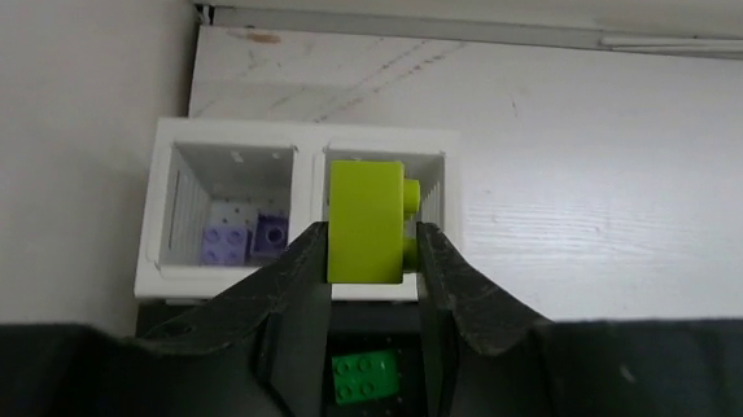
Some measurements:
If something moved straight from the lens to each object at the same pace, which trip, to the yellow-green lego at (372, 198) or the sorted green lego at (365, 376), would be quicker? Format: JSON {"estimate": "the yellow-green lego"}
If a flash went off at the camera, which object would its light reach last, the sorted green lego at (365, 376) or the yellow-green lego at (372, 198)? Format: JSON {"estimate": "the sorted green lego"}
